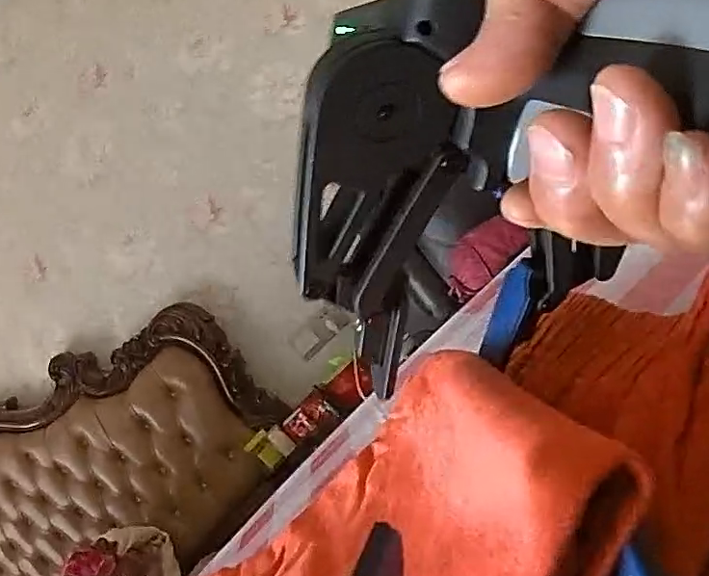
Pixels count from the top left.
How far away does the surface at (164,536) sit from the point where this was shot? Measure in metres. Depth: 1.545 metres.
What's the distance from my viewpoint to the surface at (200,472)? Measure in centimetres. About 162.8 centimetres.
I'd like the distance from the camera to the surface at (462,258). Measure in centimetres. I'd estimate 115.3 centimetres.
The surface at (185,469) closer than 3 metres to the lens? Yes.
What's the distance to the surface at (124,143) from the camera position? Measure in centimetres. It's 171.0 centimetres away.
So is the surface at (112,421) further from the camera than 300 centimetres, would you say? No.
